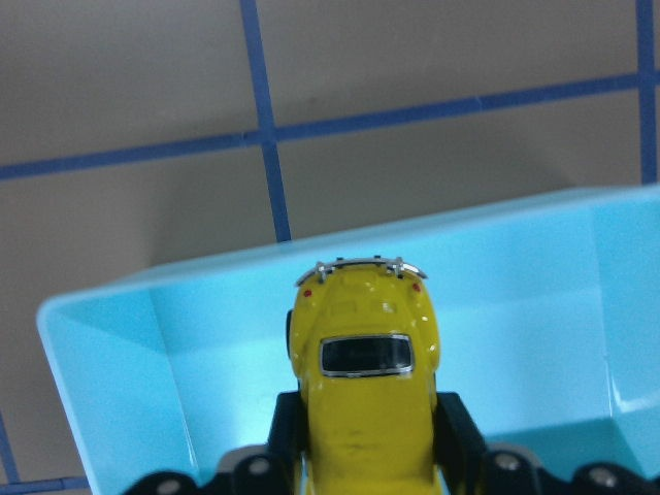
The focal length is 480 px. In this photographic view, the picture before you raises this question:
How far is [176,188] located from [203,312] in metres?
0.087

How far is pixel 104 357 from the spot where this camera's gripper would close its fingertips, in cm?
18.3

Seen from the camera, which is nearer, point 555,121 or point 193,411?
point 555,121

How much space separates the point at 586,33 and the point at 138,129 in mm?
289

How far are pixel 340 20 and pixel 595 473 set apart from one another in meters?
0.277

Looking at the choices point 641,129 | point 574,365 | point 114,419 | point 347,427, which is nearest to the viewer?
point 347,427

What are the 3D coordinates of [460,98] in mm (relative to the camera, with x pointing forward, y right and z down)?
(303, 81, -94)

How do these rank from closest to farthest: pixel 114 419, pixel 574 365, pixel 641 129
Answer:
pixel 114 419
pixel 641 129
pixel 574 365

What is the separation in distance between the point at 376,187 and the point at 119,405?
0.206 meters

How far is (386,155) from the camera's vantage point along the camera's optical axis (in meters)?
0.311

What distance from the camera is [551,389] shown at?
33.2cm

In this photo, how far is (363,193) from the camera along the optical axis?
1.035 feet

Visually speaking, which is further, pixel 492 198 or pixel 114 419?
pixel 492 198

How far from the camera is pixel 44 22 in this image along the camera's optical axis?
30.5 centimetres

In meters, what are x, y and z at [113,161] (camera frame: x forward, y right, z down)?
(0.319, -0.145, -0.057)

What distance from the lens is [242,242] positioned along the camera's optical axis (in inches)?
12.78

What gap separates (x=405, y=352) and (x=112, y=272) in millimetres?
264

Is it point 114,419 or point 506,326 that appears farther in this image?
point 506,326

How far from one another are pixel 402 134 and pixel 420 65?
0.043m

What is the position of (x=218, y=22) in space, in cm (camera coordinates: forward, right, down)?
(30.1, -7.2, -14.2)

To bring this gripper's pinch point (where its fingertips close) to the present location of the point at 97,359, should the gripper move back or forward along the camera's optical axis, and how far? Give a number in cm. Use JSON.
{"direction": "forward", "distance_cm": 10.9}

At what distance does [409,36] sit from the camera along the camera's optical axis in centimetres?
29.8

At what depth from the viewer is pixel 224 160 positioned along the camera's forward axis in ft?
1.035

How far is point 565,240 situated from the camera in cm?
31.4

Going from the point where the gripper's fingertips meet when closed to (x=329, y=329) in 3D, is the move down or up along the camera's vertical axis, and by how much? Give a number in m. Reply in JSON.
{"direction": "up", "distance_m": 0.035}

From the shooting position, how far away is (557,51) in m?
0.296

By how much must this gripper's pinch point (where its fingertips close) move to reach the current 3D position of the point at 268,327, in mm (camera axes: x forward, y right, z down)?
(172, -56, -2)
